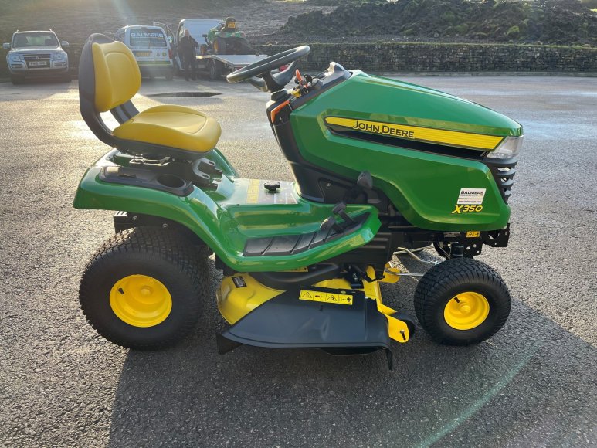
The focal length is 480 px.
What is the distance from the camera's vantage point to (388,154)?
236cm

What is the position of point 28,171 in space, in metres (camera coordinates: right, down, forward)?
(-2.98, -0.58, 5.29)

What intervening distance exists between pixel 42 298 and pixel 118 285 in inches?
32.6

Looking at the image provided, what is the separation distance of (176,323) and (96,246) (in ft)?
4.86

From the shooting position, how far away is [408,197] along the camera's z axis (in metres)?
2.42

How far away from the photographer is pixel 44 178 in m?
5.04

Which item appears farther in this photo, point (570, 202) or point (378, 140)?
point (570, 202)

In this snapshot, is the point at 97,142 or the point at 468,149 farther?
the point at 97,142

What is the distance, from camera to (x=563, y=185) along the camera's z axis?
5.07 meters

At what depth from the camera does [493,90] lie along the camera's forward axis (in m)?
12.2

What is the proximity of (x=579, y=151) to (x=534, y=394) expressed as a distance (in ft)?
17.5

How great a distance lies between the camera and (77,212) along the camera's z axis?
4188 millimetres

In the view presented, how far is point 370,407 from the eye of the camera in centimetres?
211

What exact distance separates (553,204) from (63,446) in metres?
4.40

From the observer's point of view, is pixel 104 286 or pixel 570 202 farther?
pixel 570 202

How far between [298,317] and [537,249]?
89.4 inches

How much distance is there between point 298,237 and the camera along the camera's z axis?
2479 mm

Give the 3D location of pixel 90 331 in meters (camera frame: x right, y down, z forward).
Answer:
(-1.13, 0.58, 2.59)

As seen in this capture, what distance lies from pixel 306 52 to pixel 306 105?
310 millimetres

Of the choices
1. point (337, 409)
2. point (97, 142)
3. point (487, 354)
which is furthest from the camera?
point (97, 142)

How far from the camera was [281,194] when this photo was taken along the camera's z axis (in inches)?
108

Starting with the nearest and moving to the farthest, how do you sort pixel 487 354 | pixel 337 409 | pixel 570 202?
pixel 337 409, pixel 487 354, pixel 570 202

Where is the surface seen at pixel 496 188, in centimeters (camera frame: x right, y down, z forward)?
(101, -18, 244)
